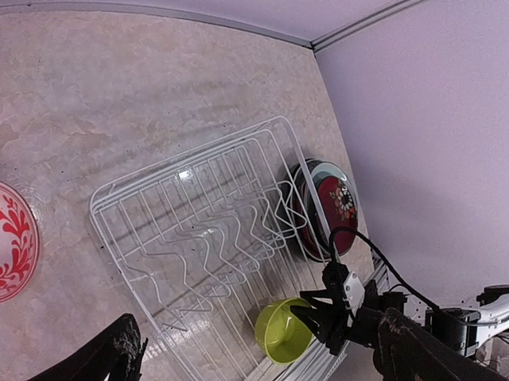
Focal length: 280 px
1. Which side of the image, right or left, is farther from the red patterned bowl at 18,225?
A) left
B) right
B) right
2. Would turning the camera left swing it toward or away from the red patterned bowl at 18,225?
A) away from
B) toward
B) toward
